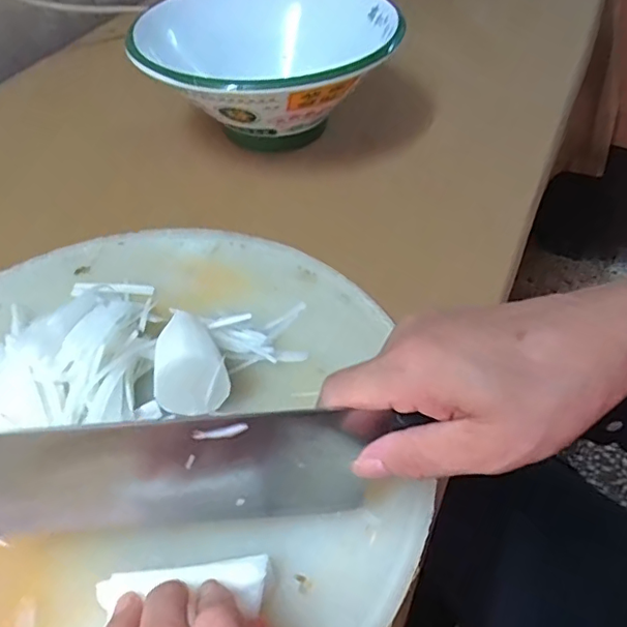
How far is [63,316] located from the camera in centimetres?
34.7

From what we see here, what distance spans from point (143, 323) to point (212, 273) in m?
0.077

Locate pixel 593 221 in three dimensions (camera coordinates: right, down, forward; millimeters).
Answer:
(647, -211, 1328)

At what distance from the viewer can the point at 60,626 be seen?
0.262 m

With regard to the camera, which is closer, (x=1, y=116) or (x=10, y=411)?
(x=10, y=411)

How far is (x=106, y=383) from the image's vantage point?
0.329 metres

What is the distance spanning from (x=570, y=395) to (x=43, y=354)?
0.880 ft

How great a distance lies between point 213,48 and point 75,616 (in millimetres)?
463

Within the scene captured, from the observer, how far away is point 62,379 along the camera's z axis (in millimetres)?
320

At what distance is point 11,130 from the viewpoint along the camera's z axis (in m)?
0.538

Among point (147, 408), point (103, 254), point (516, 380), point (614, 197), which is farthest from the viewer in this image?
point (614, 197)

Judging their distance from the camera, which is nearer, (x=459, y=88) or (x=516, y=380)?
(x=516, y=380)

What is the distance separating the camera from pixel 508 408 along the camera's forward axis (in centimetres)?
20.1

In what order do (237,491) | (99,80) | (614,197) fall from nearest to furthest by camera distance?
(237,491), (99,80), (614,197)

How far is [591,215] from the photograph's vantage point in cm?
130.9

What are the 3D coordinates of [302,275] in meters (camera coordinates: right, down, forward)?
(-0.008, -0.027, 0.416)

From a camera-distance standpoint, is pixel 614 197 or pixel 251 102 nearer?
pixel 251 102

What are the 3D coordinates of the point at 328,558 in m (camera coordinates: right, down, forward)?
(0.007, 0.119, 0.280)

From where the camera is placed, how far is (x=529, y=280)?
143.6cm

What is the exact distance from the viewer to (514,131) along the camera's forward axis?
0.698 metres

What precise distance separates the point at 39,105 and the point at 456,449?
0.512 m

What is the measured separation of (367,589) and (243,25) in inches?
19.11

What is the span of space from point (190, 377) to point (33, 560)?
11.5cm
